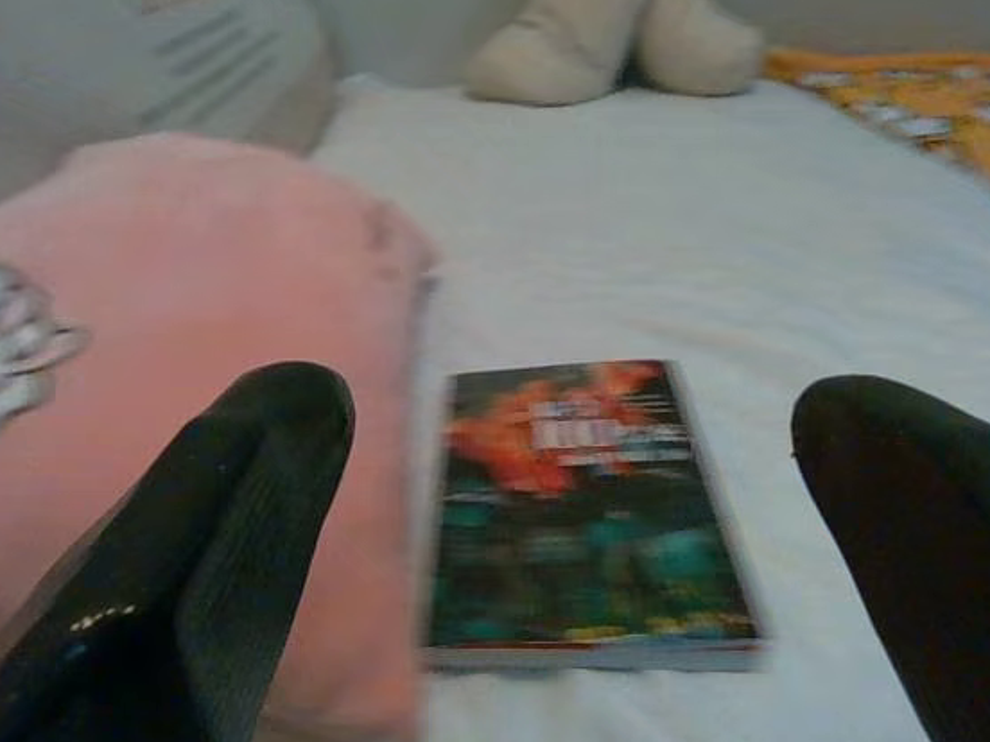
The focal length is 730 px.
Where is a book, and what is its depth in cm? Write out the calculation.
Pixel: (583, 554)
Edge pixels: (439, 513), (717, 515)
Span in the image = sqrt((717 - 439)^2 + (515 - 513)^2) = 278 px
True span ≈ 14.1 cm
Distance from the camera = focal length * true span / span in the image = 730 * 14.1 / 278 = 37.0 cm
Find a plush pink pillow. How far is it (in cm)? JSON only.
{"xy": [169, 266], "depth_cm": 33.9}
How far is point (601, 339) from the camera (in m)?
0.531
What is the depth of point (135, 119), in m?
0.576
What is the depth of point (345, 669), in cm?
26.6
